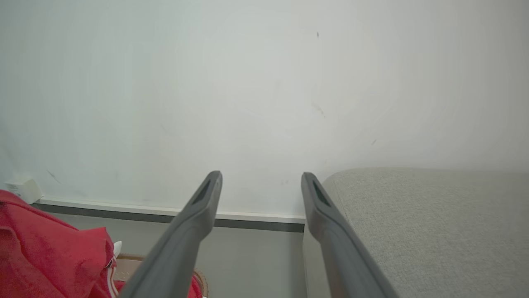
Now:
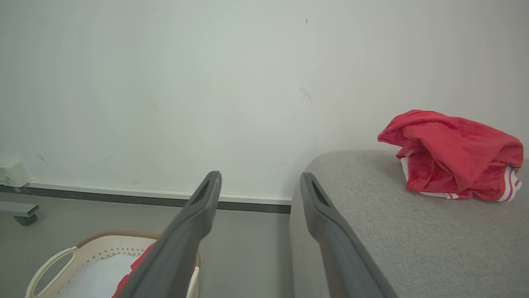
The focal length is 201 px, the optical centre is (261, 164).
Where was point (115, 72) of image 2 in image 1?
[124, 91]
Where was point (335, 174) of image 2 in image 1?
[353, 197]
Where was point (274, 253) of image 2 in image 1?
[286, 277]
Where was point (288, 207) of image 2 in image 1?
[301, 225]
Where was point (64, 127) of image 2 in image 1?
[74, 145]
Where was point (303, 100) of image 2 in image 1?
[315, 115]
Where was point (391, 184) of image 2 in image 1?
[418, 210]
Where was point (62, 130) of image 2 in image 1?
[72, 147]
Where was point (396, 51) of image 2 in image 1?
[414, 62]
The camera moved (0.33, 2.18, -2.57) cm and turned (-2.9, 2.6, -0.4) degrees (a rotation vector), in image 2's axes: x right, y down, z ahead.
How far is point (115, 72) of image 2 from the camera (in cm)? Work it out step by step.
Match in image 1: (124, 91)
Lens distortion: small
Without the rotation = (124, 91) rotated by (2.9, -2.6, 0.4) degrees = (108, 76)
Disparity in x = 108 − 115 = -7 px, too small to triangulate
Estimated depth ≈ 53.1 cm
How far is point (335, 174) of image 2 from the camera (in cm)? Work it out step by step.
Match in image 1: (353, 197)
Lens distortion: small
Without the rotation = (353, 197) rotated by (2.9, -2.6, 0.4) degrees = (341, 187)
Disparity in y = 187 − 174 = 13 px
Pixels from centre = 187 − 164 = 23 px
Depth = (focal length × move down − pixels from centre × move ahead) ÷ disparity = (201 × 2.18 − 23 × (-2.57)) ÷ 13 = (438.18 − (-59.11)) ÷ 13 = 497.29 ÷ 13 = 38.3 cm
